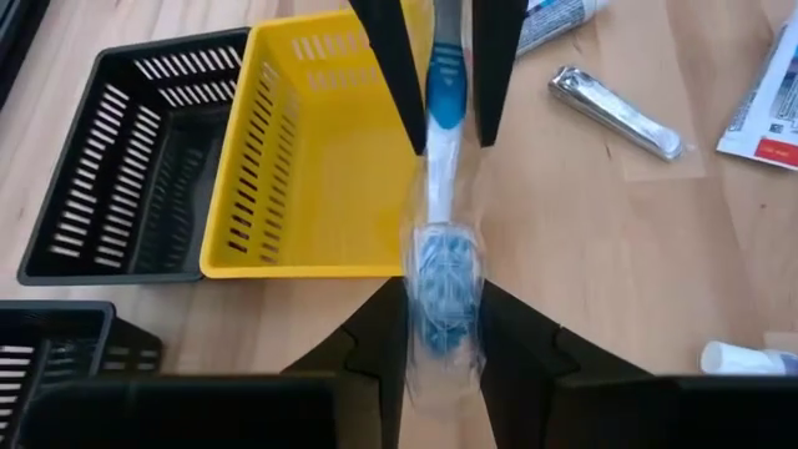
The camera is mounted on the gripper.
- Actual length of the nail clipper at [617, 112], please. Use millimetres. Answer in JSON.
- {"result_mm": 80}
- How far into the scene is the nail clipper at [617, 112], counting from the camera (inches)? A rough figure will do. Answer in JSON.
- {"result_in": 9}
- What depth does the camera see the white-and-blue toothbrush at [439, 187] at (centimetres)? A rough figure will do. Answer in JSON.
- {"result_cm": 11}
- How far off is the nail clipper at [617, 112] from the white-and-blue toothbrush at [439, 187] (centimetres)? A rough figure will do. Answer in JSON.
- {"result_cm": 17}
